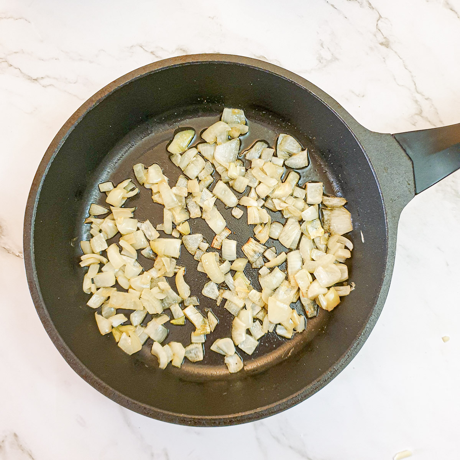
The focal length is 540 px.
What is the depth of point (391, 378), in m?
0.44
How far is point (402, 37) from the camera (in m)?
0.46
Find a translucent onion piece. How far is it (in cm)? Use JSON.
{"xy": [212, 267], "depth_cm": 42.8}
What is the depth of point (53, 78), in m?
0.45
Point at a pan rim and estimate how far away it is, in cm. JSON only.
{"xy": [36, 288], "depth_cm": 37.9}
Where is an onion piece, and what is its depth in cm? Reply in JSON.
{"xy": [290, 234], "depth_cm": 43.7}
